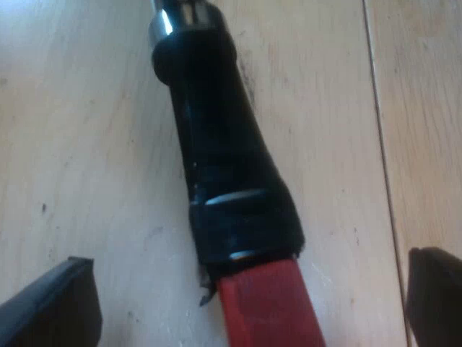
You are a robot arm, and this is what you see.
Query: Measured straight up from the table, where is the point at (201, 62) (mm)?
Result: around 108 millimetres
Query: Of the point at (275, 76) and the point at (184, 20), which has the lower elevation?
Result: the point at (275, 76)
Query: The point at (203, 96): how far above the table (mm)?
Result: around 108 millimetres
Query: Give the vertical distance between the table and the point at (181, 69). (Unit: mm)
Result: around 107 millimetres
